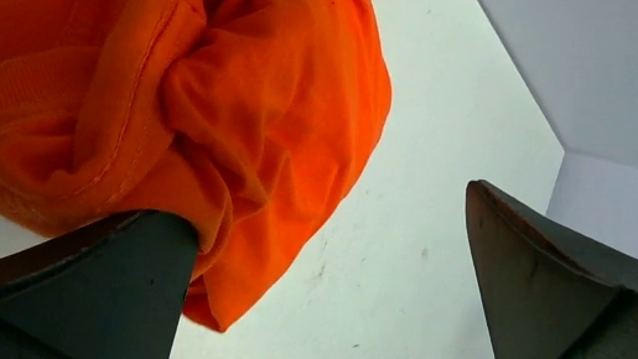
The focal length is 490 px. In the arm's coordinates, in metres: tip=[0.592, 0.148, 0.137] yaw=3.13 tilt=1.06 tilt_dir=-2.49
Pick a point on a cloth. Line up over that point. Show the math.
Cloth: pixel (212, 92)
Going straight down, the gripper lands at: (131, 124)
Error right in the image ≈ -0.023 m (as if seen from straight overhead; perspective puts the point's pixel right of the landing spot)
Error up in the image ≈ 0.032 m
Image right, in the arm's axes = (cos(yaw), sin(yaw)) = (cos(3.13), sin(3.13)) = (-1.000, 0.012)
Image up, in the arm's axes = (-sin(yaw), cos(yaw)) = (-0.012, -1.000)
Move = error right × image right + error up × image up = -0.023 × (-1.000, 0.012) + 0.032 × (-0.012, -1.000) = (0.023, -0.032) m
Target = tip + move = (0.592, 0.148) + (0.023, -0.032) = (0.615, 0.116) m
Distance to move = √(0.023² + (-0.032)²) = 0.039 m
Lined up already (within 0.02 m)? 0.039 ≥ 0.02, so no
